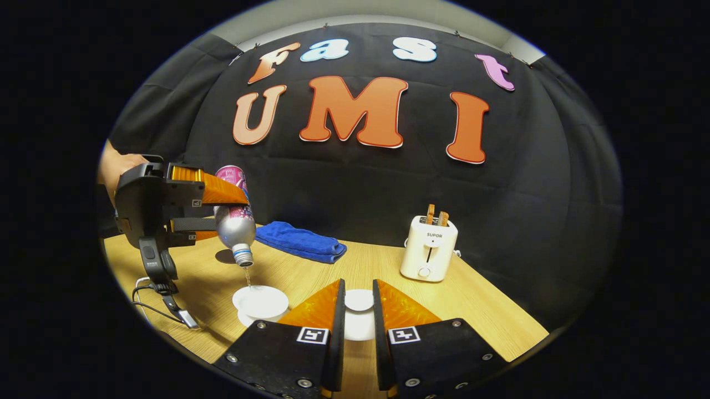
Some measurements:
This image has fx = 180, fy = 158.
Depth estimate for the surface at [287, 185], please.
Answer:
That's 60.2 cm.
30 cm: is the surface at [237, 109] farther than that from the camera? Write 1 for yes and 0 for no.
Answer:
1
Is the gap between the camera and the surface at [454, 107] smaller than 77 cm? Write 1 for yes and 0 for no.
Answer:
1
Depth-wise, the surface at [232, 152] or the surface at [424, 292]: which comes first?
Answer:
The surface at [424, 292] is nearer the lens.
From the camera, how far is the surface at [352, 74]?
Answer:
I'd estimate 46.5 cm.
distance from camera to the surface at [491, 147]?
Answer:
Close to 41.6 cm.
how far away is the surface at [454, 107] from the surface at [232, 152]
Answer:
Close to 89.9 cm.
